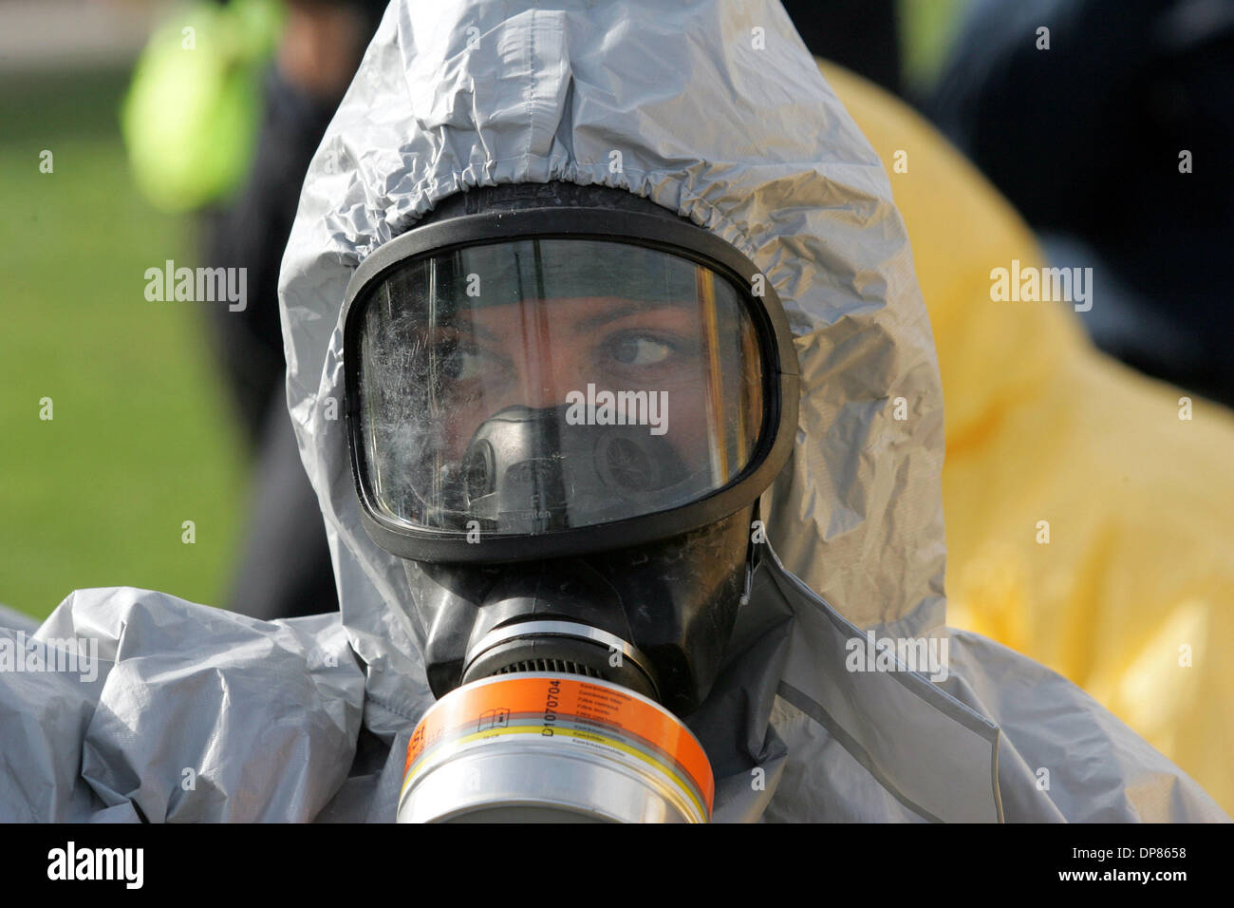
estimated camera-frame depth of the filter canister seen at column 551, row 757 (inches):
27.8
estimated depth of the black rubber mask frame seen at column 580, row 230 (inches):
30.8
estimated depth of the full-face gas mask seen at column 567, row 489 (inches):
30.6
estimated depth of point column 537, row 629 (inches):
29.9
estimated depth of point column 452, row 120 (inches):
32.2
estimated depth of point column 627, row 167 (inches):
31.9
